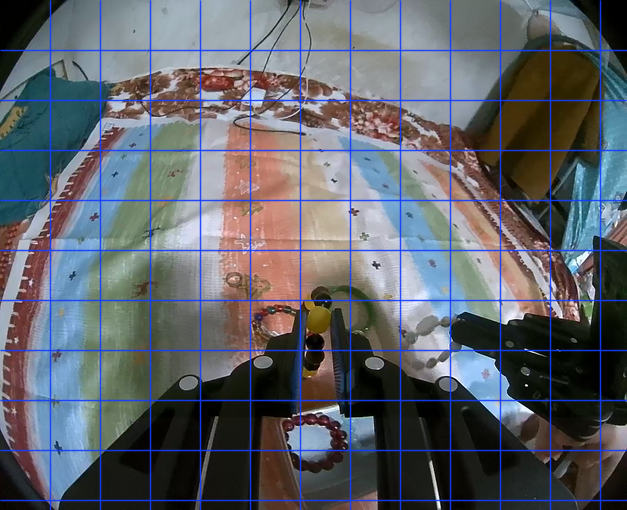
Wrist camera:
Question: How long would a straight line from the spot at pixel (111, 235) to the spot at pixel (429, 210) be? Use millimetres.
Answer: roughly 657 mm

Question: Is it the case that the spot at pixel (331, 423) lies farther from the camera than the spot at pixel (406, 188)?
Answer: no

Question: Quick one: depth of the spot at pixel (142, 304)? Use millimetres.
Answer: roughly 222 mm

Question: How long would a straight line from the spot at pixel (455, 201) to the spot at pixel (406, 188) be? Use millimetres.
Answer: roughly 230 mm

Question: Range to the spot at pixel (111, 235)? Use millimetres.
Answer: roughly 254 mm

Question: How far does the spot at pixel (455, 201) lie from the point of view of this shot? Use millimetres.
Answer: roughly 678 mm

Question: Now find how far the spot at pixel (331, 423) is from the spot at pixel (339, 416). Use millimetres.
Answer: roughly 12 mm

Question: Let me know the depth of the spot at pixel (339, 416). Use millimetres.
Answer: roughly 220 mm

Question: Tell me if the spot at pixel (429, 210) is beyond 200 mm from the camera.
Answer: yes

